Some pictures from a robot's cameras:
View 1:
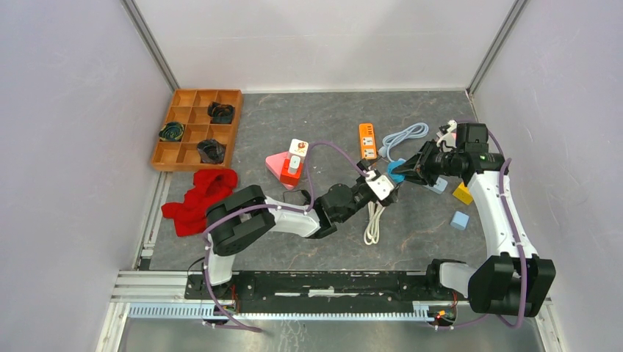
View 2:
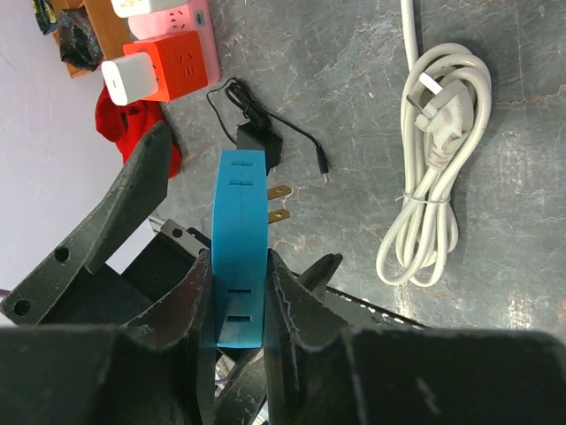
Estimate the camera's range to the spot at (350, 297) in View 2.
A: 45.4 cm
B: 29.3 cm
A
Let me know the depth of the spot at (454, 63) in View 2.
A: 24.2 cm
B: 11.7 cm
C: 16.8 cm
A
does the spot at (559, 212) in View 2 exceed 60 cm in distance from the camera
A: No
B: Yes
A
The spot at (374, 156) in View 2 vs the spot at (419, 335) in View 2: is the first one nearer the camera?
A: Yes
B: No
B
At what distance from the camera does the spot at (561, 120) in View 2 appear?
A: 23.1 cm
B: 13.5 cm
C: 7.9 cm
A
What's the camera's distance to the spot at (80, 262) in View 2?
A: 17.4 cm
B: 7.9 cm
A
